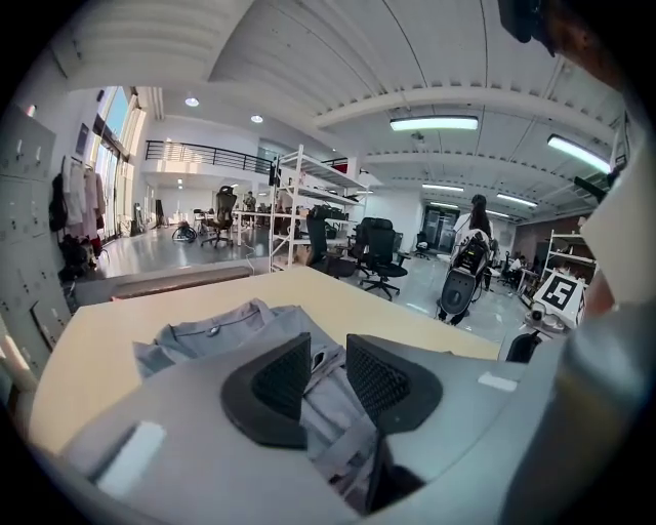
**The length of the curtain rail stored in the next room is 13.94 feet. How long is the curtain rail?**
13.94 feet

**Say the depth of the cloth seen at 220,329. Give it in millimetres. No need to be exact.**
306 mm

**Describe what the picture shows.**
A gripper with two dark jaws is over a grey garment on a pale table, with office chairs, white shelves and people in a bright, open room behind it.

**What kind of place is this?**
A large indoor workspace

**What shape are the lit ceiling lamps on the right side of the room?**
Long and rectangular

